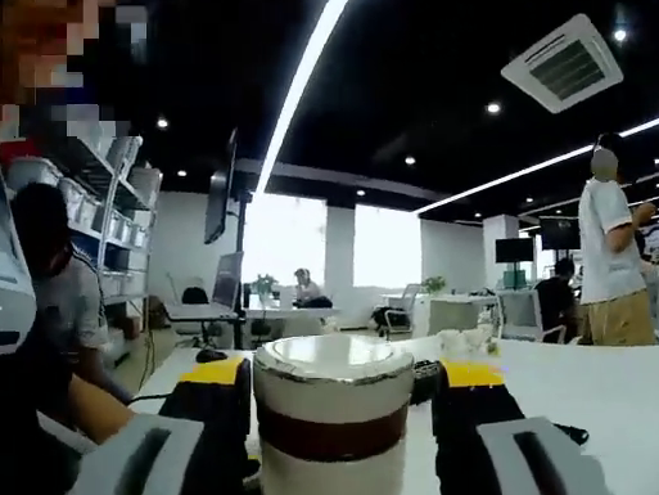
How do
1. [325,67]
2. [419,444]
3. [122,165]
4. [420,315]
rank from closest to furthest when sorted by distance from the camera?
1. [419,444]
2. [122,165]
3. [325,67]
4. [420,315]

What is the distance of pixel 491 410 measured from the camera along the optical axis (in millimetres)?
62

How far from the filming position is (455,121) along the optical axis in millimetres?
2788

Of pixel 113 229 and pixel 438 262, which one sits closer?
pixel 113 229

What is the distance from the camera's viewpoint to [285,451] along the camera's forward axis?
0.080 metres

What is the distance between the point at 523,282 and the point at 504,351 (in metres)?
2.899

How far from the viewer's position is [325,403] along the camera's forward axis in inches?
3.09

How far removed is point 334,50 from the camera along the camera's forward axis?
197.8 centimetres

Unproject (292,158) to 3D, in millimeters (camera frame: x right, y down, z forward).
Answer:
(-581, -1371, 4019)

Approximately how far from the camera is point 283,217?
4.800 m

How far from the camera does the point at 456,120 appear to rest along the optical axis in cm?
275.5

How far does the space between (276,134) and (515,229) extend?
496.3 centimetres

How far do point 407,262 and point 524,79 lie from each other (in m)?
4.141

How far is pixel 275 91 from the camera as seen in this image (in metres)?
2.523

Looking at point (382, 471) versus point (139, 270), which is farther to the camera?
point (139, 270)

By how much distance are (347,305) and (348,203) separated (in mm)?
1931

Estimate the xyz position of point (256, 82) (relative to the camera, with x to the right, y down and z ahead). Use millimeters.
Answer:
(-770, -1692, 2357)

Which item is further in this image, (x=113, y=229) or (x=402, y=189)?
(x=402, y=189)

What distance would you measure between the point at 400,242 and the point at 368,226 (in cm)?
73.6

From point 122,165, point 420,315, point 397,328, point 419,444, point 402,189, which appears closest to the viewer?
point 419,444

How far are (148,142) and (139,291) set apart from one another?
2180 millimetres

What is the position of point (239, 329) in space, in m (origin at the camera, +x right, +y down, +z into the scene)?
(-0.389, 0.356, 1.090)

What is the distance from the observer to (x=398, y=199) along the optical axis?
532.2 centimetres
